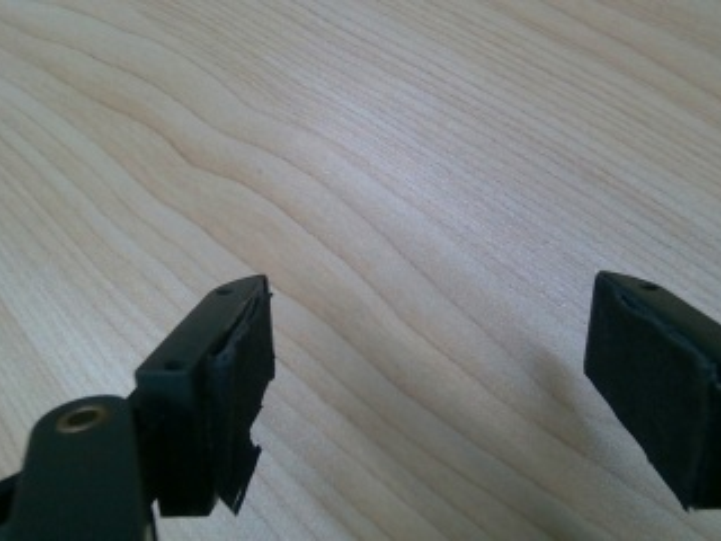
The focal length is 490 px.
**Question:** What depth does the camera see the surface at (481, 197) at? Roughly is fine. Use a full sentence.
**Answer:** The estimated depth of the surface at (481, 197) from the camera is 14 centimeters.

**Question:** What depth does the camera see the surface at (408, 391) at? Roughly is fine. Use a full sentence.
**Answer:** The estimated depth of the surface at (408, 391) from the camera is 12 centimeters.

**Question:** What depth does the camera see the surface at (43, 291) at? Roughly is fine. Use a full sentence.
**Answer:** The estimated depth of the surface at (43, 291) from the camera is 15 centimeters.

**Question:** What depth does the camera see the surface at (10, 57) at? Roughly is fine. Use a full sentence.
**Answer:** The estimated depth of the surface at (10, 57) from the camera is 20 centimeters.

